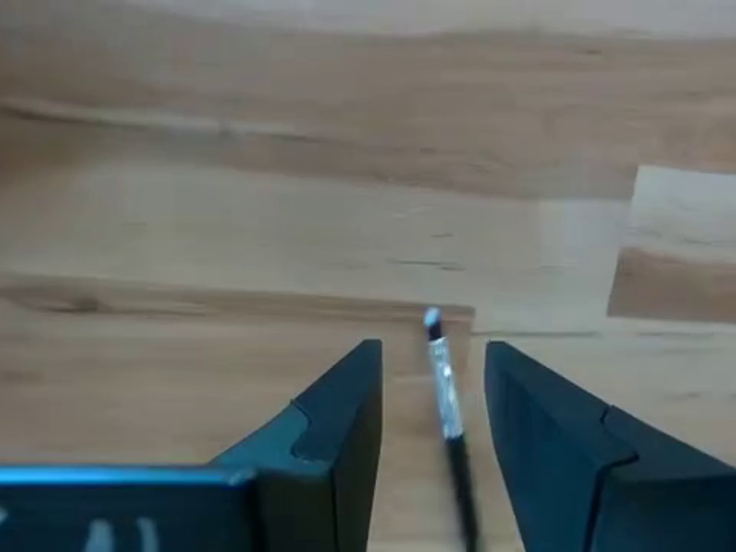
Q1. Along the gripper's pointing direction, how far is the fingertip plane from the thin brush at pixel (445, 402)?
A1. 4.2 cm

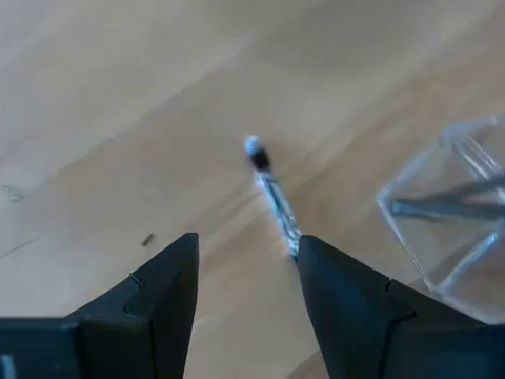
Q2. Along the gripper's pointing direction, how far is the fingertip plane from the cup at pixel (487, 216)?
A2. 4.9 cm

